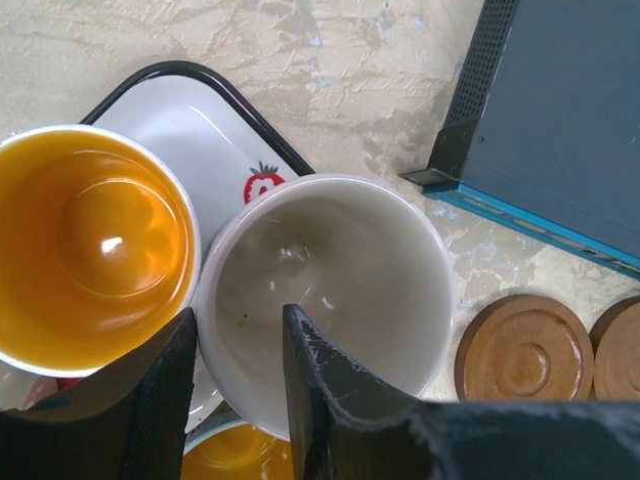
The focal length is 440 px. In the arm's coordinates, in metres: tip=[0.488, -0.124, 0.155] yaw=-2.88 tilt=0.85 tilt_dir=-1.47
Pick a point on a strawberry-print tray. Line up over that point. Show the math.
Strawberry-print tray: at (176, 106)
Spot straight below the gripper: (213, 279)
Offset right in the image ≈ -0.025 m
Offset up in the image ≈ 0.105 m
Image right, in the arm's axes = (cos(yaw), sin(yaw)) = (cos(-2.88), sin(-2.88)) = (-0.966, -0.259)
Image up, in the arm's axes = (-sin(yaw), cos(yaw)) = (0.259, -0.966)
Move = offset right * image right + offset up * image up = -0.025 * (-0.966, -0.259) + 0.105 * (0.259, -0.966) = (0.051, -0.095) m
Goal = tip + move = (0.488, -0.124) + (0.051, -0.095) = (0.539, -0.219) m
Distance to move = sqrt(0.051^2 + (-0.095)^2) = 0.108 m
Lined up before moving (within 0.02 m)? 0.108 >= 0.02, so no
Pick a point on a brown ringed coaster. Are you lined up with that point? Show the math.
Brown ringed coaster: at (525, 354)
Spot straight below the gripper: (213, 279)
Offset right in the image ≈ 0.228 m
Offset up in the image ≈ -0.058 m
Image right, in the arm's axes = (cos(yaw), sin(yaw)) = (cos(-2.88), sin(-2.88)) = (-0.966, -0.259)
Image up, in the arm's axes = (-sin(yaw), cos(yaw)) = (0.259, -0.966)
Move = offset right * image right + offset up * image up = 0.228 * (-0.966, -0.259) + (-0.058) * (0.259, -0.966) = (-0.235, -0.003) m
Goal = tip + move = (0.488, -0.124) + (-0.235, -0.003) = (0.253, -0.127) m
Distance to move = sqrt((-0.235)^2 + (-0.003)^2) = 0.235 m
Lined up (within 0.02 m)? 0.235 >= 0.02, so no
